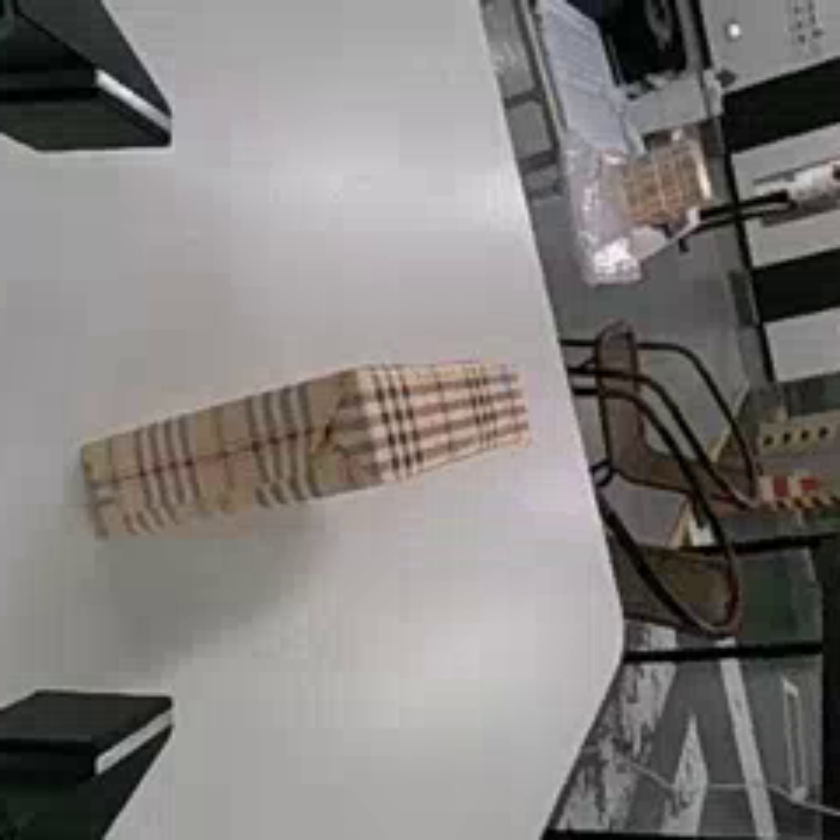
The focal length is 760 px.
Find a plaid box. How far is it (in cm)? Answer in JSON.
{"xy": [341, 432], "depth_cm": 18.6}
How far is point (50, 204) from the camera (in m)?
0.24
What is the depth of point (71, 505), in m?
0.22
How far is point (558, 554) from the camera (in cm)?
56.9
